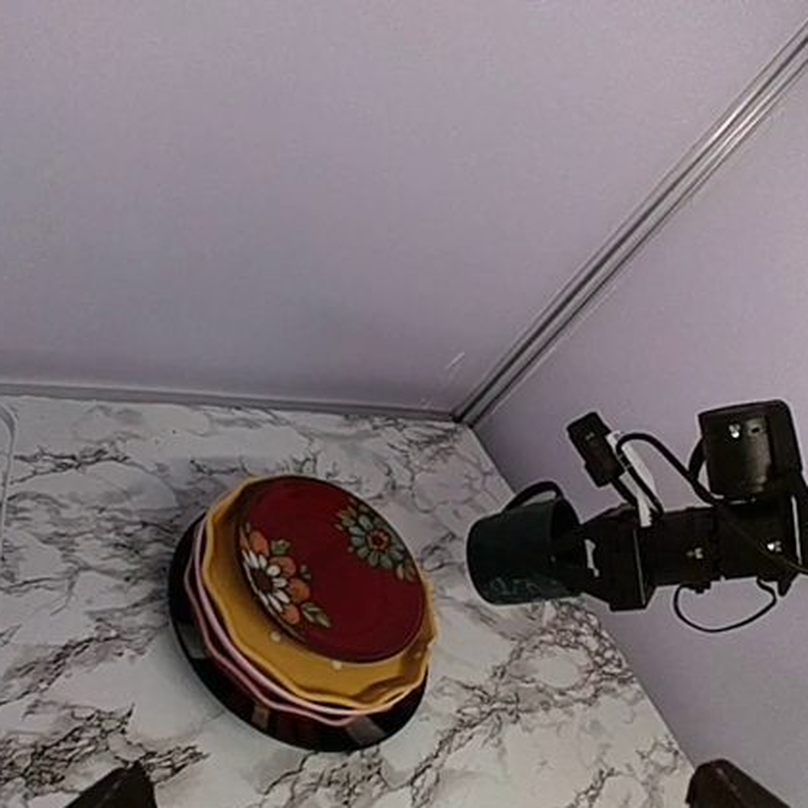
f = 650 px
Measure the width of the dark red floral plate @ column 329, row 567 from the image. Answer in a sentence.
Width-wise, the dark red floral plate @ column 329, row 567 comes in at 16.0 centimeters.
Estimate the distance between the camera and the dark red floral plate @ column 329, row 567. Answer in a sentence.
The estimated depth of the dark red floral plate @ column 329, row 567 from the camera is 48.0 centimeters.
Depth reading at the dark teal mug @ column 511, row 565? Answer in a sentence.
The distance from the camera to the dark teal mug @ column 511, row 565 is 53.5 centimeters.
